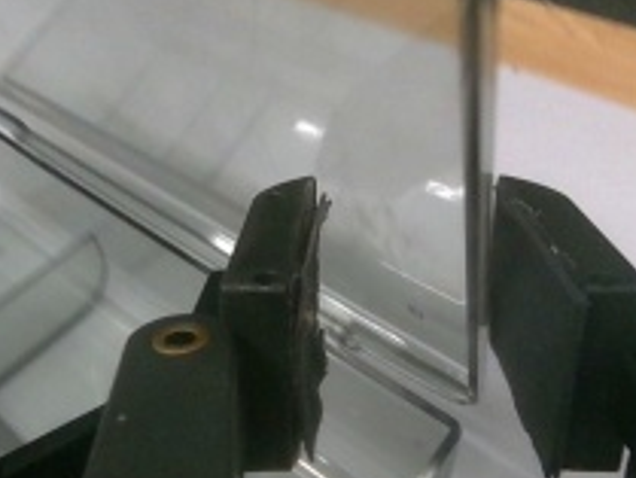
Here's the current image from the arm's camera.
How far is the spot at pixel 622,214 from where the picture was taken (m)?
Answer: Maybe 0.219 m.
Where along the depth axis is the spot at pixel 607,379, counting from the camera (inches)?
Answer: Looks like 2.9 in.
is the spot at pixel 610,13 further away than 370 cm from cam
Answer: no
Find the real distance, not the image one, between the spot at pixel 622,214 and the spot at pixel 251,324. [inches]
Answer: roughly 7.2 in
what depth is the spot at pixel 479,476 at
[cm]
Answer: Looks like 16.4 cm.
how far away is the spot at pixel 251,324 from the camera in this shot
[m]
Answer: Looks like 0.074 m.
